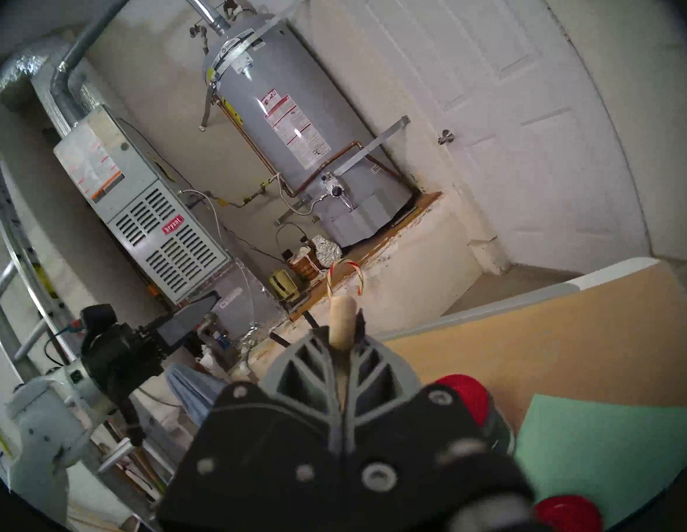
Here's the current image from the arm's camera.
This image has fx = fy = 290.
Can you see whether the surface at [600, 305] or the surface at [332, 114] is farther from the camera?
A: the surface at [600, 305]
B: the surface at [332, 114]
B

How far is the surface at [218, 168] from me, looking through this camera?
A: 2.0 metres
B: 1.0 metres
A

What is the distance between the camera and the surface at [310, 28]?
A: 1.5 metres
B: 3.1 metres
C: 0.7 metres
A

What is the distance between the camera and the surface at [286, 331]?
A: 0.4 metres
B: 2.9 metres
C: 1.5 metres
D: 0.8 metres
C

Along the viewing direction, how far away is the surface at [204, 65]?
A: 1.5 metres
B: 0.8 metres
A

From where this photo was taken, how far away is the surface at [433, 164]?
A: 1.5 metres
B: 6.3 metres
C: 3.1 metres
A

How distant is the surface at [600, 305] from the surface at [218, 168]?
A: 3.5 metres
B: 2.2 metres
B

